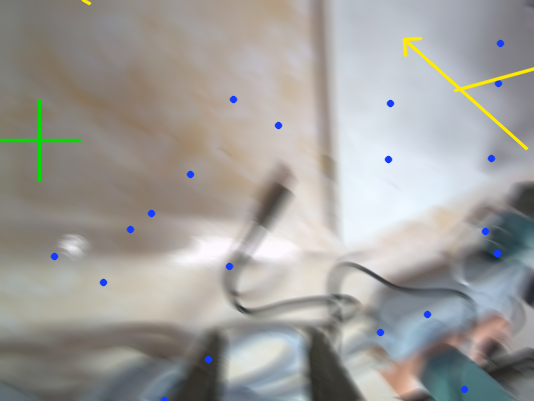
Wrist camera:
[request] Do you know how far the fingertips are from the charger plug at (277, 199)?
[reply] About 6.4 centimeters
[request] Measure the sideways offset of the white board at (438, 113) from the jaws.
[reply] Right by 10.2 centimeters
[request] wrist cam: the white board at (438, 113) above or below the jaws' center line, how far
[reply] Up by 7.2 centimeters
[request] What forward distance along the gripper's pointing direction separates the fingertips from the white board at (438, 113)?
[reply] About 8.4 centimeters
